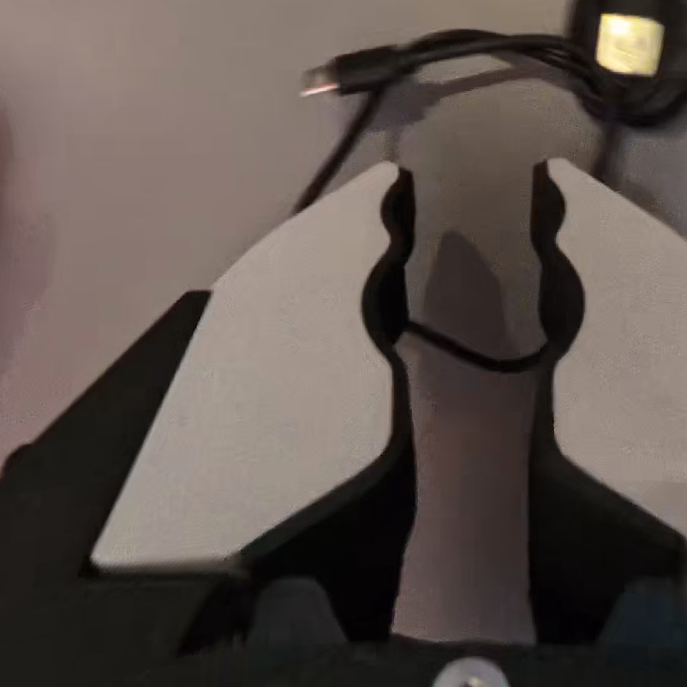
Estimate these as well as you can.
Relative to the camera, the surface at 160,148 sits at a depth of 19.3 centimetres.
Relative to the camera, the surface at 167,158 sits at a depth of 19.3 centimetres.
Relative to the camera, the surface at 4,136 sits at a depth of 21.1 centimetres.
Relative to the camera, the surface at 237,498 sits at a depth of 7.4 centimetres.
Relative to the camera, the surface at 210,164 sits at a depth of 18.8 centimetres.
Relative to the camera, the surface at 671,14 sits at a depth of 13.7 centimetres.
